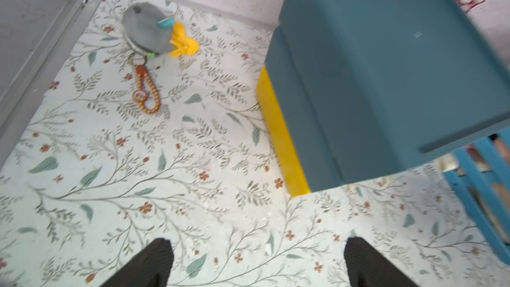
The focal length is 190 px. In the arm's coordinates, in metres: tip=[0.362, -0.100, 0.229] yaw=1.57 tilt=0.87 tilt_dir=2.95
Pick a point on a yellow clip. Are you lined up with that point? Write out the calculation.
Yellow clip: at (187, 46)
Spot straight below the gripper: (231, 229)
Offset right in the image ≈ -0.103 m
Offset up in the image ≈ 0.307 m
Image right, in the arm's axes = (cos(yaw), sin(yaw)) = (cos(1.57), sin(1.57)) = (0.001, 1.000)
Image up, in the arm's axes = (-sin(yaw), cos(yaw)) = (-1.000, 0.001)
Move = offset right × image right + offset up × image up = -0.103 × (0.001, 1.000) + 0.307 × (-1.000, 0.001) = (-0.307, -0.103) m
Goal = tip + move = (0.362, -0.100) + (-0.307, -0.103) = (0.055, -0.203) m
Length of the move = √((-0.307)² + (-0.103)²) = 0.324 m
Lined up (within 0.02 m)? 0.324 ≥ 0.02, so no
